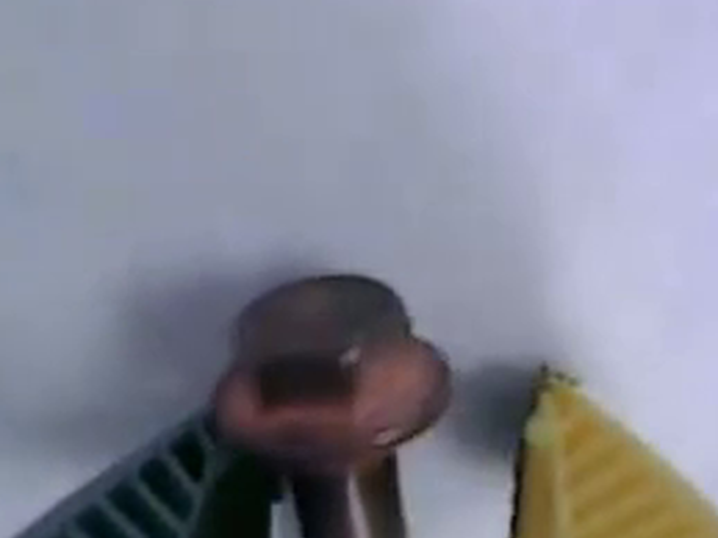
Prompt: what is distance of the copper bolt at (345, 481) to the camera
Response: 11.1 centimetres

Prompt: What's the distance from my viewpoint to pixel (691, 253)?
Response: 12.2 centimetres

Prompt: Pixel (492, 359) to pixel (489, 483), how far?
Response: 1.4 centimetres

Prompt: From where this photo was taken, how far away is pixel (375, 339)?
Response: 10.8 centimetres

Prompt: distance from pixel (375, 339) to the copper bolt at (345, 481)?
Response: 1.3 centimetres

